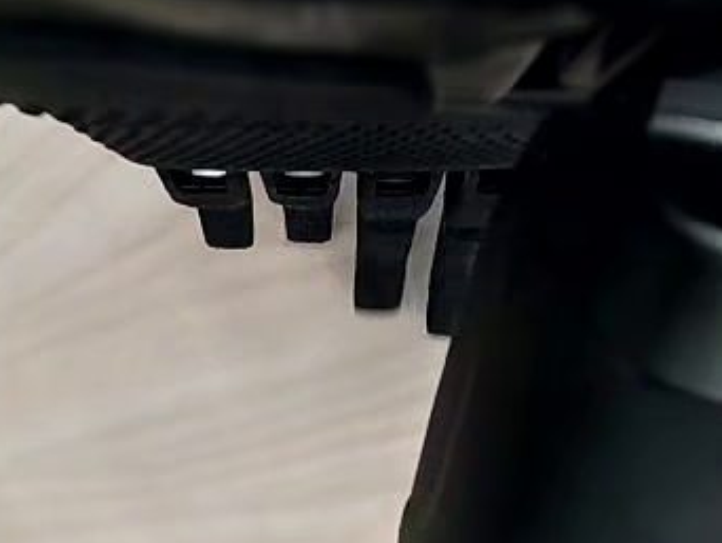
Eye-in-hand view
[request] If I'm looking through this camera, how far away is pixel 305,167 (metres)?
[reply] 0.086
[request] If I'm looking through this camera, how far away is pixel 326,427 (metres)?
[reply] 0.240
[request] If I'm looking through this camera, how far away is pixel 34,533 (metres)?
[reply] 0.330
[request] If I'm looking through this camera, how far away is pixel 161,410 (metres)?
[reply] 0.268
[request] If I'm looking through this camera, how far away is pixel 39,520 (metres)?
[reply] 0.326
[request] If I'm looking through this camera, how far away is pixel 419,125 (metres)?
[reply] 0.065
